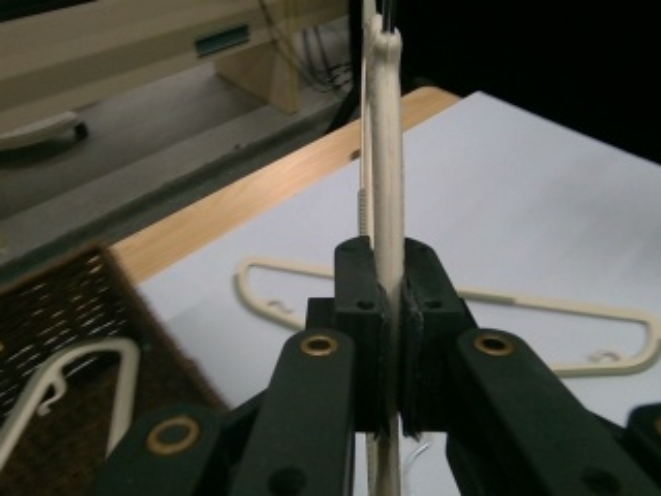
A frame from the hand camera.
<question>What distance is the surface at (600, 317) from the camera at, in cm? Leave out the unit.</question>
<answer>42.5</answer>
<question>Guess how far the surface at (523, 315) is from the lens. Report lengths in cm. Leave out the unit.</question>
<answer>42.9</answer>
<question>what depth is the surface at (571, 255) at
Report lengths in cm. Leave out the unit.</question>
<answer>48.3</answer>
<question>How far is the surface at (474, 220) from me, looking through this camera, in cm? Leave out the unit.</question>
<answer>52.3</answer>
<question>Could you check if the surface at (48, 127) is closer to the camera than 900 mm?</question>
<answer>no</answer>
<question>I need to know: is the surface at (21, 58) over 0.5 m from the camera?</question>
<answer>yes</answer>
